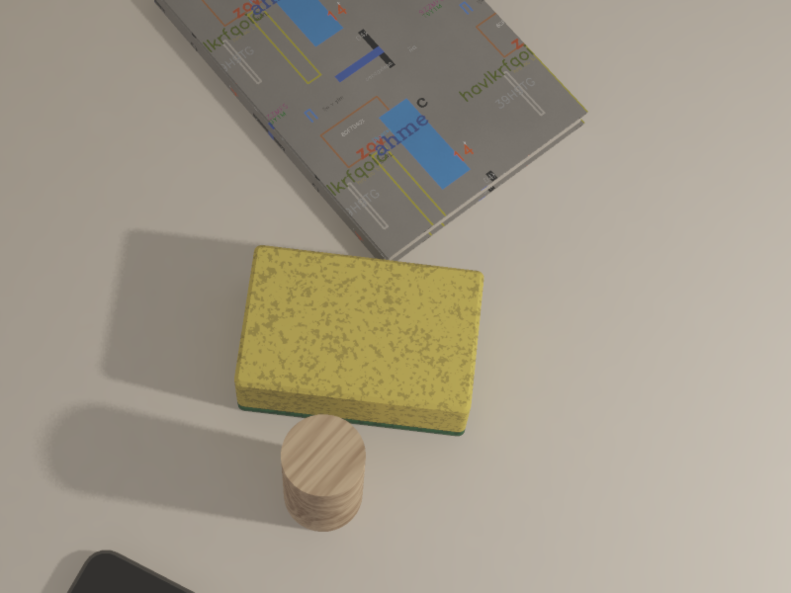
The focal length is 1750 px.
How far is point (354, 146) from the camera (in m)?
0.86
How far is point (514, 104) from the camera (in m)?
0.88
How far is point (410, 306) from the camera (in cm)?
80.6
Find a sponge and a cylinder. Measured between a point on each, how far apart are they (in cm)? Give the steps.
Sponge: pixel (359, 340), depth ≈ 79.9 cm
Cylinder: pixel (322, 472), depth ≈ 75.1 cm
Gap across the image ≈ 5.7 cm
Depth gap = 79.9 − 75.1 = 4.8 cm
Distance = √(gap across the image² + depth gap²) = √(5.7² + 4.8²) = 7.5 cm
